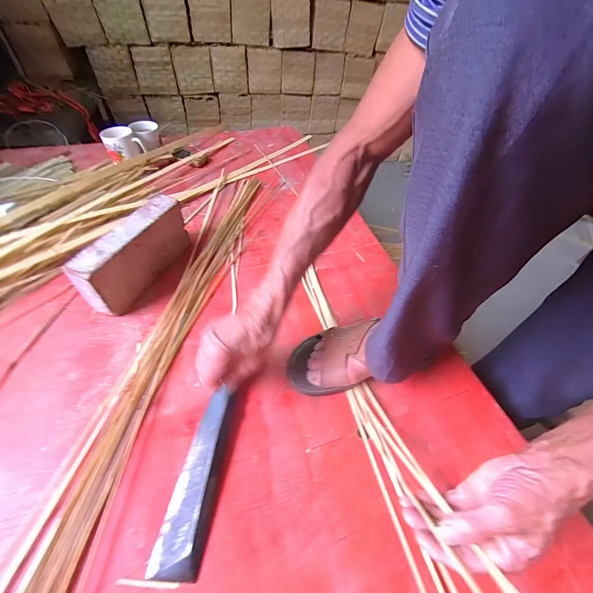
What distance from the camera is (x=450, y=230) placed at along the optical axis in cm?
20.0

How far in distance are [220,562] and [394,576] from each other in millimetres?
197

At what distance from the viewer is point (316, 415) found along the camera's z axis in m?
0.43

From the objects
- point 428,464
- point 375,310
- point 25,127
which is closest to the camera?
point 428,464

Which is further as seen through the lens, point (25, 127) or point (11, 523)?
point (25, 127)

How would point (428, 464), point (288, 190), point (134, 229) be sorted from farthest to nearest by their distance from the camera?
point (288, 190), point (134, 229), point (428, 464)

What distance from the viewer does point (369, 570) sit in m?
0.33

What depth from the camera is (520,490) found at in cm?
25.8

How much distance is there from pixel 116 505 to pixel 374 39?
84.05 inches

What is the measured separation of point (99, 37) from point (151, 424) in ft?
5.76

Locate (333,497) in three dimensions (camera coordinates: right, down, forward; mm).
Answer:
(47, 259, 370)

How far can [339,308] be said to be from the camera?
1.865 feet

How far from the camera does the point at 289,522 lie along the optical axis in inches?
13.76

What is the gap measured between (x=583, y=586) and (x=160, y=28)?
2107 mm

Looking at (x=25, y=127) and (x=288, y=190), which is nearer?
(x=288, y=190)

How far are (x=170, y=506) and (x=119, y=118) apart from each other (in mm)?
1835

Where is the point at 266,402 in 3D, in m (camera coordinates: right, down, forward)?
(-0.046, 0.163, 0.442)

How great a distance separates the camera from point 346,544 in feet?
1.12

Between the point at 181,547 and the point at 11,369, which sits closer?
the point at 181,547

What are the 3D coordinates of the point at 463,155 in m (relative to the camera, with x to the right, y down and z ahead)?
(0.096, -0.081, 0.165)

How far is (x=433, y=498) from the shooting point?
0.32m

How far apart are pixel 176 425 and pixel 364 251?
1.668ft

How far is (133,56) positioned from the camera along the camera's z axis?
137.5cm
